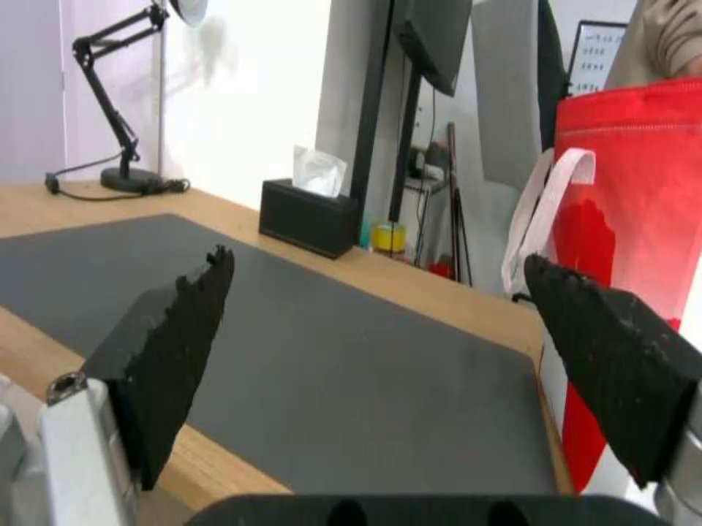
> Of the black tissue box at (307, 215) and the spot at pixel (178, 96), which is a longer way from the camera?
spot at pixel (178, 96)
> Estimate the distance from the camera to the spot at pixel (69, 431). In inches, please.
2.5
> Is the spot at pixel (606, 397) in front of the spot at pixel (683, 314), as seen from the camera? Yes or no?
yes
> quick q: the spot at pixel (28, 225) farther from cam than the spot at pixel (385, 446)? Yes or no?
yes
